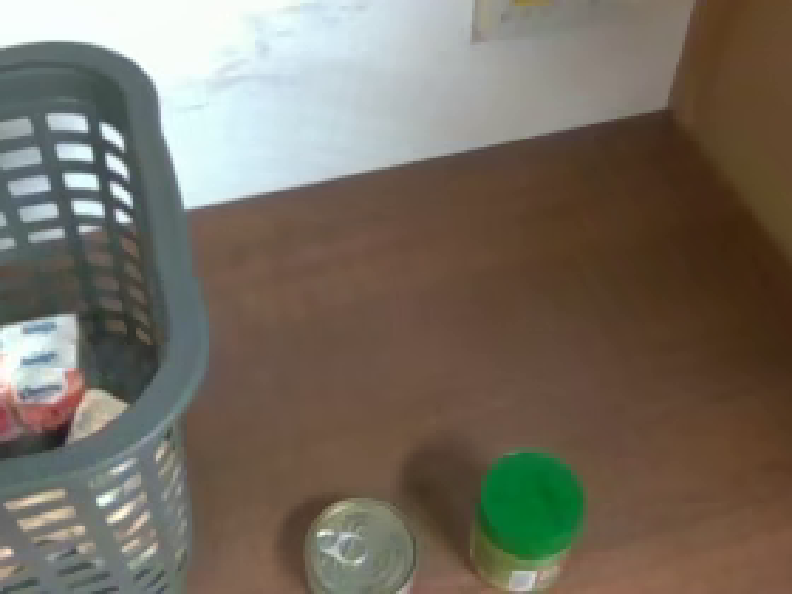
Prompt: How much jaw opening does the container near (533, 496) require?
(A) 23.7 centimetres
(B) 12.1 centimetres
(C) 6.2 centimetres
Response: C

